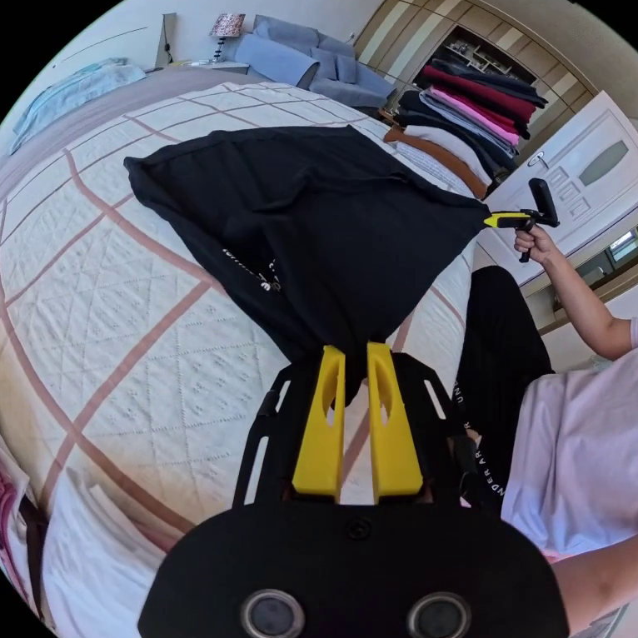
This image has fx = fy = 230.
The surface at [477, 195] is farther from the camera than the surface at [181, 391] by 0.437 meters.
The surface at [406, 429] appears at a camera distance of 0.070 meters.
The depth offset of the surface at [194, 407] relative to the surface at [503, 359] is -0.274 meters.
